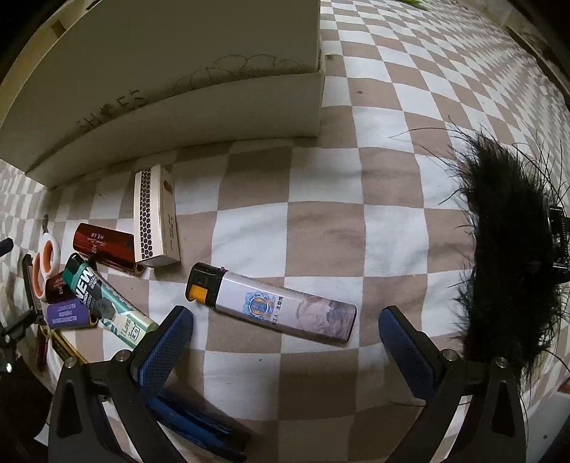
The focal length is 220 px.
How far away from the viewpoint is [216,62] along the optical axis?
0.070 m

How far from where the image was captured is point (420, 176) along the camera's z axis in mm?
100

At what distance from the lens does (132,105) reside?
0.270 feet

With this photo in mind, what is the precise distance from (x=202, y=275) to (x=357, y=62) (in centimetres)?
18.5

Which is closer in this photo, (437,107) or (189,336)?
(189,336)

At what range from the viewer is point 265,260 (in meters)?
0.095

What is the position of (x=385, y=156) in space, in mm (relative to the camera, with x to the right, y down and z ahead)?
(53, -47, 103)

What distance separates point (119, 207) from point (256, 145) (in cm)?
9.4

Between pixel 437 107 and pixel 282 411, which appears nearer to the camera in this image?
pixel 282 411

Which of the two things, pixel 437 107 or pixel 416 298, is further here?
pixel 437 107

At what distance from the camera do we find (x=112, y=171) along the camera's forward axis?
11.6 centimetres

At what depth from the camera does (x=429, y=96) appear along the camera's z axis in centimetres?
11.3

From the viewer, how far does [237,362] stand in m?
0.085

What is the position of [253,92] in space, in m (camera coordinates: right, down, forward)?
(-0.017, -0.078, 0.092)

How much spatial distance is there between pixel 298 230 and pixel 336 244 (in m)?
0.018

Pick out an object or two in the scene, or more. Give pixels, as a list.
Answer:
- matchbox [155,217]
- pale printed lighter [274,306]

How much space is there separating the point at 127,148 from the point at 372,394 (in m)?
0.215

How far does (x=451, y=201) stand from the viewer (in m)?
0.096
